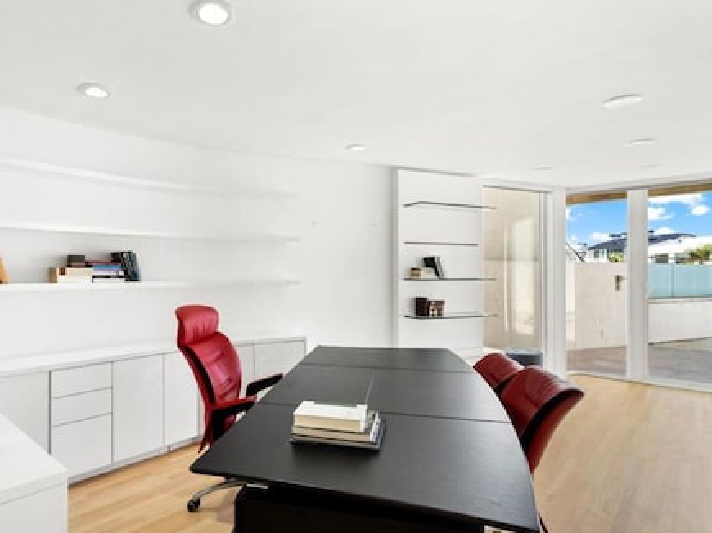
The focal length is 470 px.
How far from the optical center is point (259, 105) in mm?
3108

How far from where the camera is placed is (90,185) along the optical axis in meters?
3.41

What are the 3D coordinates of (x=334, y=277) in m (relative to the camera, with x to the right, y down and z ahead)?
(-0.25, 0.11, 4.92)

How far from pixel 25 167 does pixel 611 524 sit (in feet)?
13.8

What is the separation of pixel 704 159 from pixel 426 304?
3.06 m

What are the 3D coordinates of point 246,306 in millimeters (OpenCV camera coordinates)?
(-1057, 381, 4364)

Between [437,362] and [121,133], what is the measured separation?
296 cm

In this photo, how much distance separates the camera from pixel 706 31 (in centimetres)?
242

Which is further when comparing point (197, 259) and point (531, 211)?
point (531, 211)

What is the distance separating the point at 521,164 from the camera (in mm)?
5211

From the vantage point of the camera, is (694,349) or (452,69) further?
(694,349)

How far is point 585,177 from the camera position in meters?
6.09

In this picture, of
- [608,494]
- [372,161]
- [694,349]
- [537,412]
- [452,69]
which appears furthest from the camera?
[694,349]

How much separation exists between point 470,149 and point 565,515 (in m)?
2.99

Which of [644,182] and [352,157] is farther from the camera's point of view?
[644,182]

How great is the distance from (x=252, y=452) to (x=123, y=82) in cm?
224

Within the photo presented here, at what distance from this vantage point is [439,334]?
5528mm

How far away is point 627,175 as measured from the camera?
20.0 feet

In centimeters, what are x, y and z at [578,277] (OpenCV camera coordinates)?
(295, 15, 690)

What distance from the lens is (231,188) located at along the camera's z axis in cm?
418

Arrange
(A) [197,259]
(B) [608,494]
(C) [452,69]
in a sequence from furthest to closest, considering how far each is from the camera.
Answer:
1. (A) [197,259]
2. (B) [608,494]
3. (C) [452,69]

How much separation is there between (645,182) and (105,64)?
6.34m

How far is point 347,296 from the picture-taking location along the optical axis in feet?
16.4
